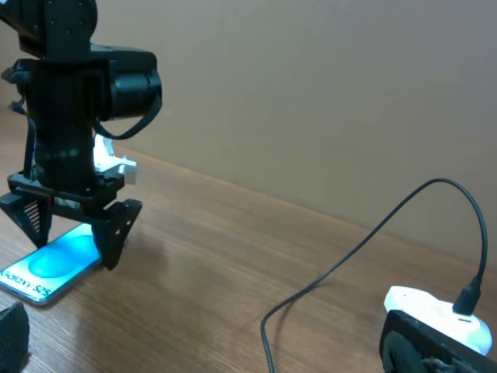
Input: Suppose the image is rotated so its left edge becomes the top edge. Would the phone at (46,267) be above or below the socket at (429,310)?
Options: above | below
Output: above
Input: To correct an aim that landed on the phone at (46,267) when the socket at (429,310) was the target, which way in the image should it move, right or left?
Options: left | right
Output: right
